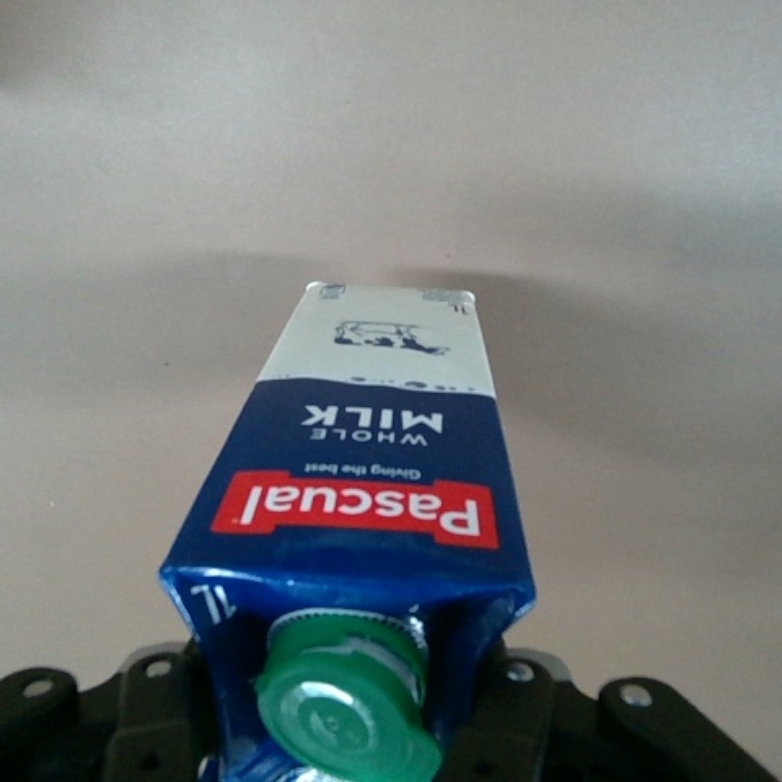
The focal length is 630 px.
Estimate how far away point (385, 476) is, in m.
0.139
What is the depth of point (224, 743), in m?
0.125
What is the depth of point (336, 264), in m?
0.410
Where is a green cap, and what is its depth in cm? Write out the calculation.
Position in the image: (342, 680)
Endpoints: (259, 696), (422, 696)
Size in pixels = 422 - 259 = 163 px
Actual size ~ 2.9 cm
Distance = focal length * actual size / size in pixels = 630 * 2.9 / 163 = 11.2 cm
